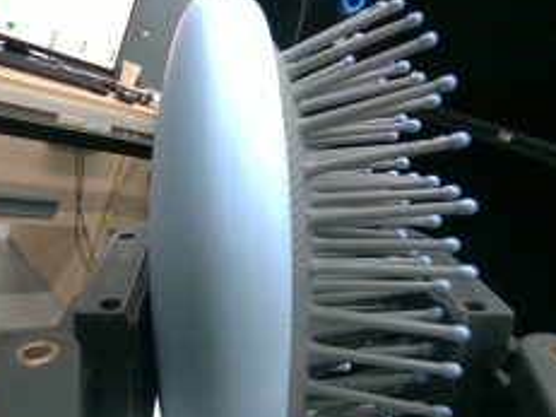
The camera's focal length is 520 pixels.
In the depth comparison of the spot at x=157, y=18 and the spot at x=480, y=345, the closer one is the spot at x=480, y=345.
From the look of it, the spot at x=263, y=235 is 2.7 inches from the camera.
The real-world distance between the spot at x=203, y=232 and the spot at x=480, y=345 is approximately 1.8 inches.
Measured from the camera, the spot at x=316, y=13 is 57.8 inches away.
The spot at x=229, y=275 sits 2.7 inches from the camera.
The camera is separated from the spot at x=213, y=208 by 2.7 inches.
The distance between the camera and the spot at x=203, y=232 comes out to 2.7 inches.
Between the spot at x=263, y=235 and the spot at x=229, y=275, the distance is 0.3 inches.
